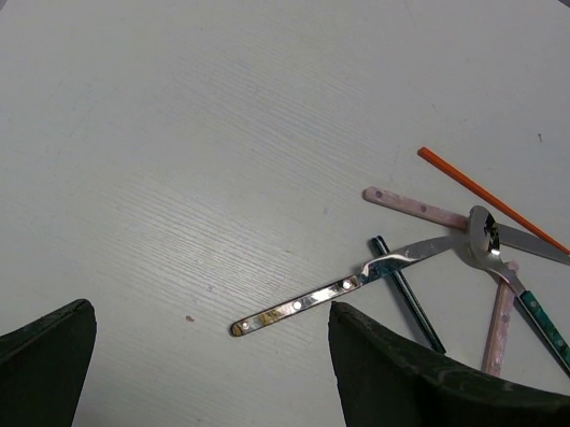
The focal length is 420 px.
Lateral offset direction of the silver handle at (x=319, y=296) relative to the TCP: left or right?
Right.
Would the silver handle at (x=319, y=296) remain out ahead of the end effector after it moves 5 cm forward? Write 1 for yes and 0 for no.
1
